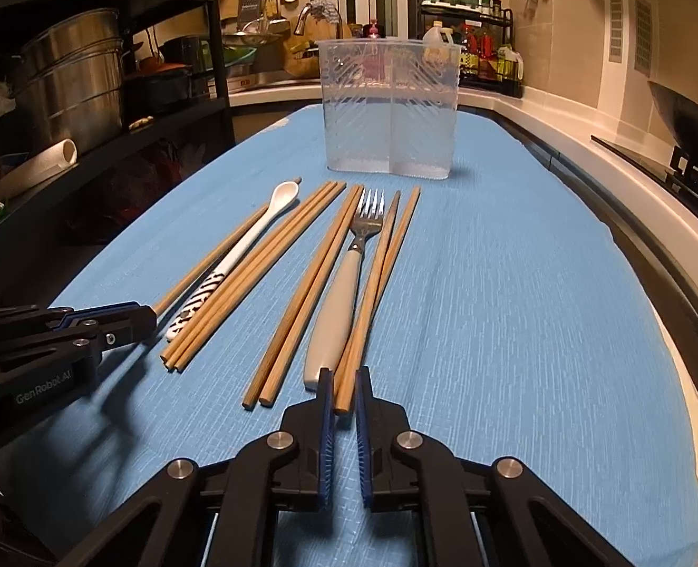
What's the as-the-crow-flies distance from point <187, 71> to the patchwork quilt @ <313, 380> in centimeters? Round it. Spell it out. Not visible.
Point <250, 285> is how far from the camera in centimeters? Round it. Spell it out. Nineteen centimetres.
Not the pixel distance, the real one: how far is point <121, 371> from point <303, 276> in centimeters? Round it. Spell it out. Twelve centimetres.
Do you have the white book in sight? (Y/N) N.
